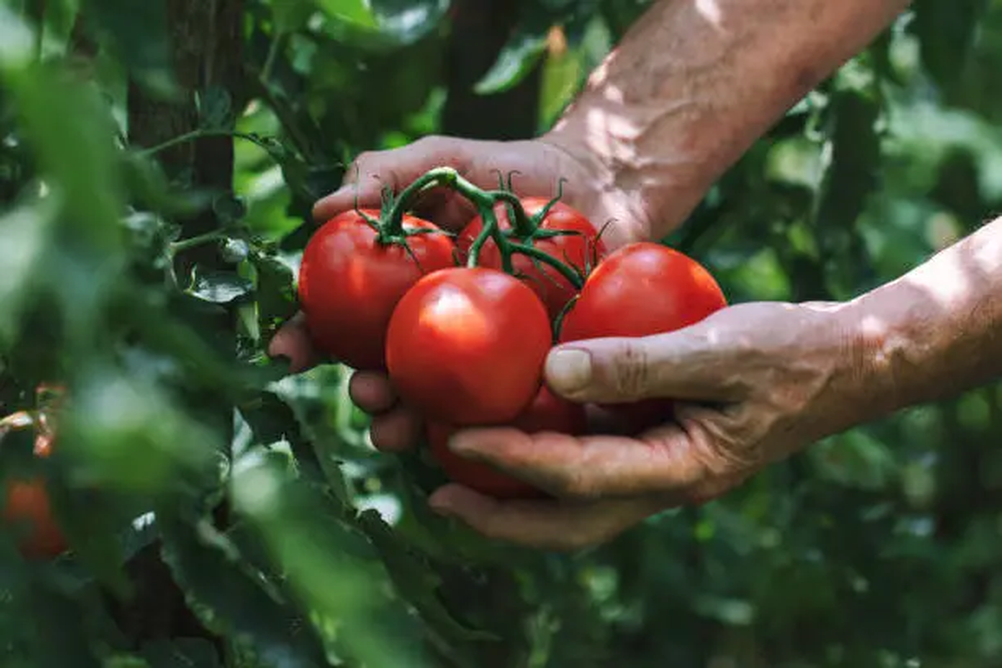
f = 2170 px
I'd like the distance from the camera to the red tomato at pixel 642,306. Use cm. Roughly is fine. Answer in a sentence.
The camera is separated from the red tomato at pixel 642,306 by 85 centimetres.
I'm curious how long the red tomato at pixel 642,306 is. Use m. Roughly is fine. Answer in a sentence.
Judging from the image, the red tomato at pixel 642,306 is about 0.07 metres long.
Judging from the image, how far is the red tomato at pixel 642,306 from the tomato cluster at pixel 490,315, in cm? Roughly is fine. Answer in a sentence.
The segment joining the red tomato at pixel 642,306 and the tomato cluster at pixel 490,315 has a length of 7 centimetres.
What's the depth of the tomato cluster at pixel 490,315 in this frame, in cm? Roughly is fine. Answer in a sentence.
In camera coordinates, the tomato cluster at pixel 490,315 has a depth of 82 centimetres.
